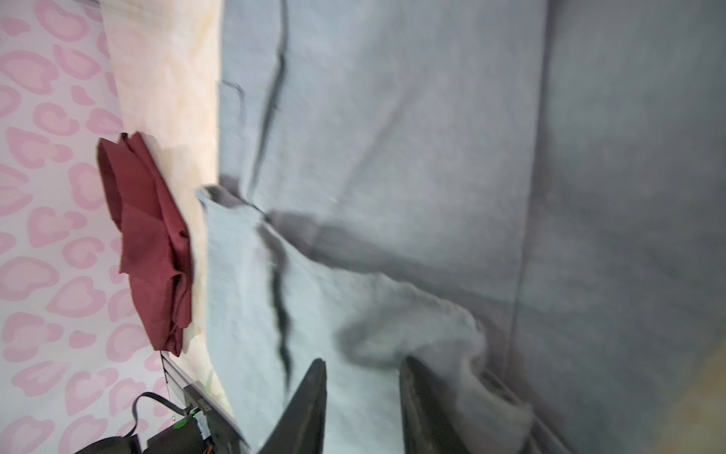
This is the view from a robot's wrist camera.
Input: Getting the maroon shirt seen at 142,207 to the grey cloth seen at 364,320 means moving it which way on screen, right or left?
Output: right
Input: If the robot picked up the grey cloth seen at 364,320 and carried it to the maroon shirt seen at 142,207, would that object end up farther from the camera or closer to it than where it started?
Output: farther
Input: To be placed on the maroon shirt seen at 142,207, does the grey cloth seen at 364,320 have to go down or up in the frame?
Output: up
